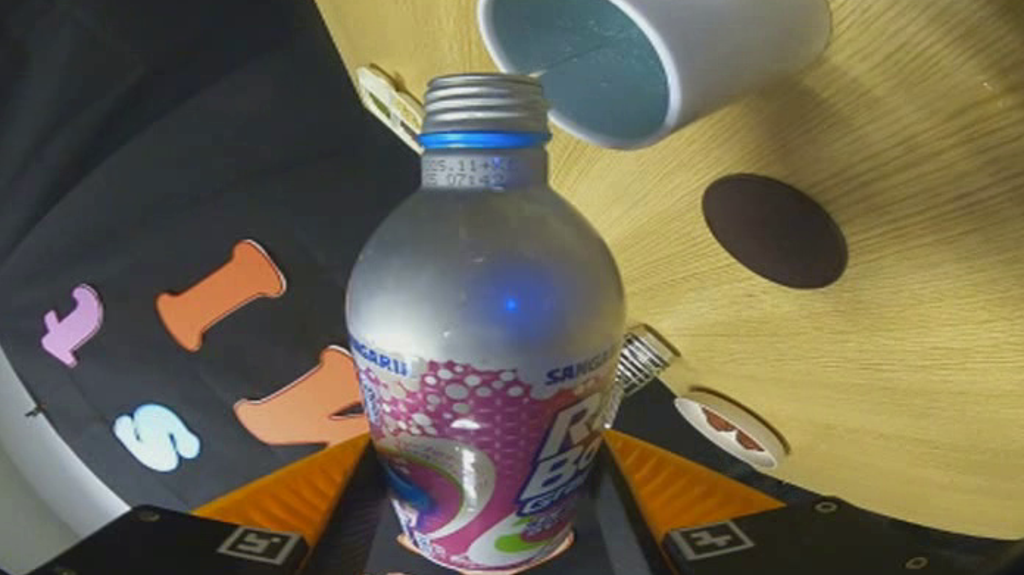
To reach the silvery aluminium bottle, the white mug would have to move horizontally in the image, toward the left.
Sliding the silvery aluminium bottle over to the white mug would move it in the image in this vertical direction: up.
